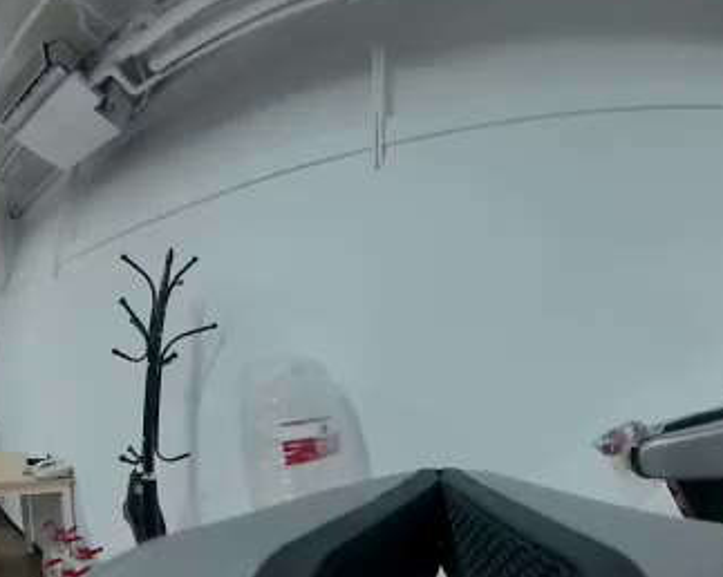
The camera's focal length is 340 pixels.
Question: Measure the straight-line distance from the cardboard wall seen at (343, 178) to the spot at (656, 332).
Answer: No cardboard wall in view

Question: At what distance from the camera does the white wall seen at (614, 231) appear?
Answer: ~80.9 centimetres

